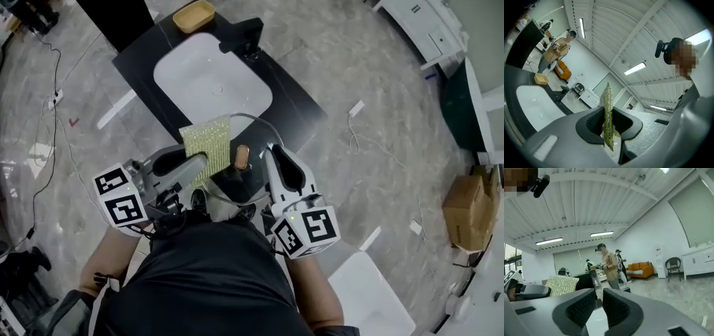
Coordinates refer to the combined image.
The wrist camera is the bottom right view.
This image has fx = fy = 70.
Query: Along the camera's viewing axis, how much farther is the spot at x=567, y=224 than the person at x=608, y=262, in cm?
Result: roughly 74 centimetres
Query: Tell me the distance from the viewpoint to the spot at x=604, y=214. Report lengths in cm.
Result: roughly 258 centimetres
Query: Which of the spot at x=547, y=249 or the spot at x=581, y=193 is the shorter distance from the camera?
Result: the spot at x=581, y=193
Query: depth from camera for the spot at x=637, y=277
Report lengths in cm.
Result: roughly 318 centimetres
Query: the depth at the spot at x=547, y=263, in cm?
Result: roughly 338 centimetres
